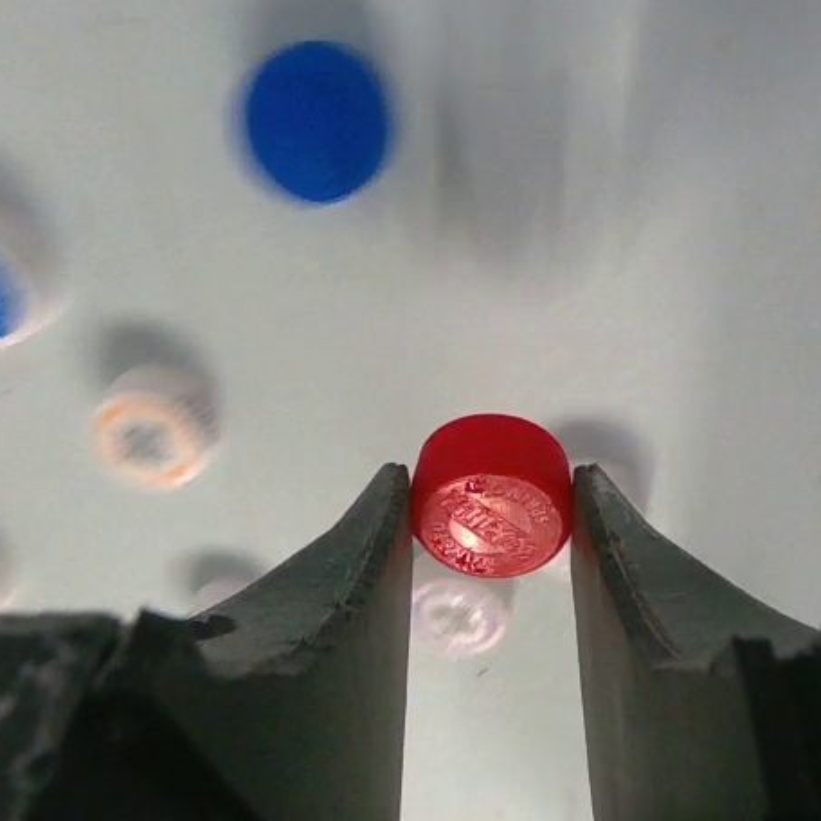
Question: Guess how far the blue cap at 314,119 is from the lens. I need it in cm.
Answer: Approximately 15.1 cm

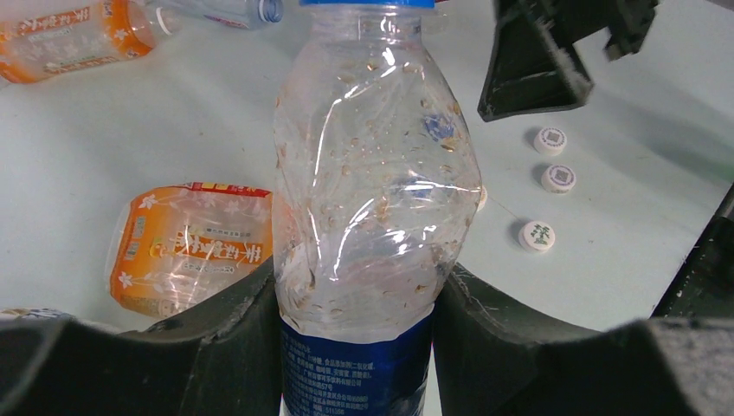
Question: Guess how far the white cap at 559,179 is from the lens. I need it in cm.
Answer: Approximately 36.3 cm

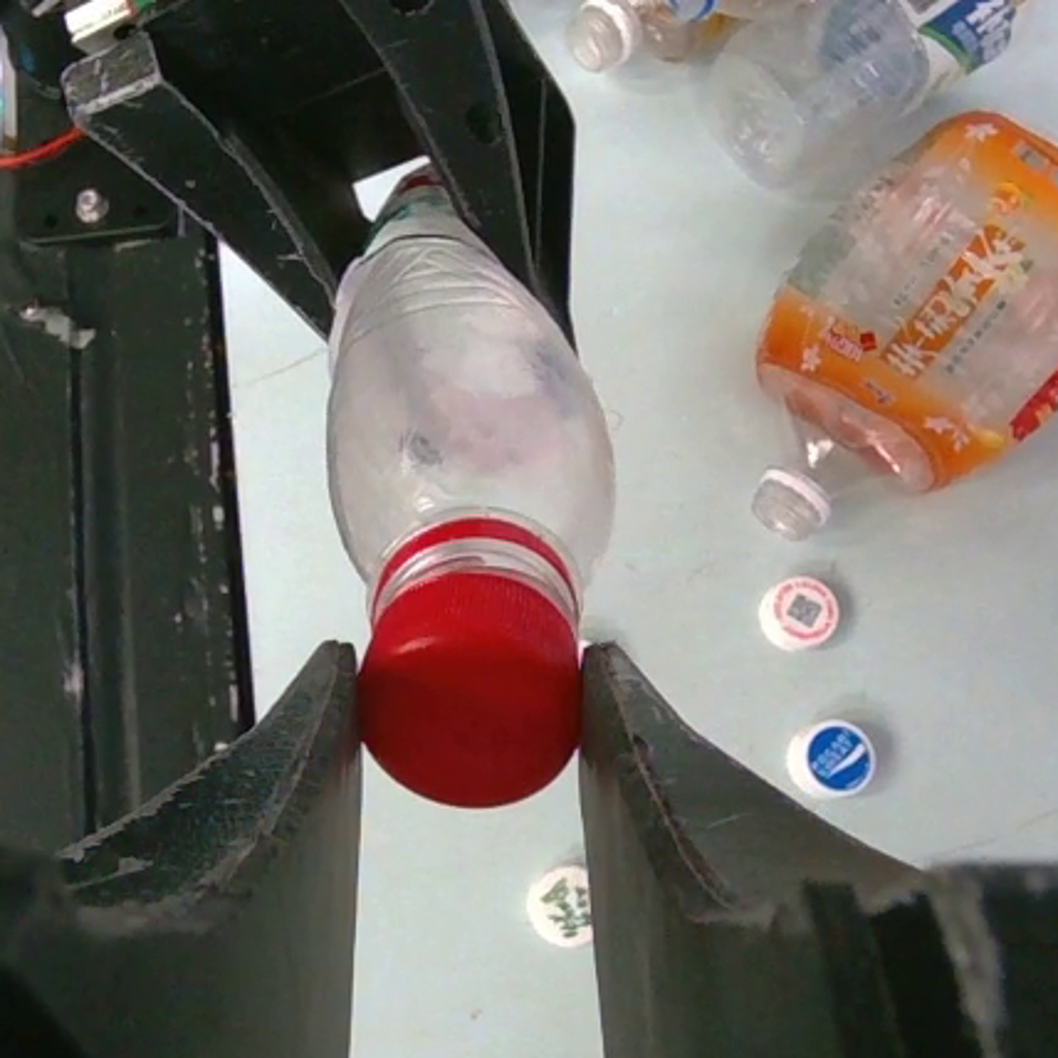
Question: Guess how far the bottle at 468,436 is from the lens. I need it in cm.
Answer: Approximately 17.9 cm

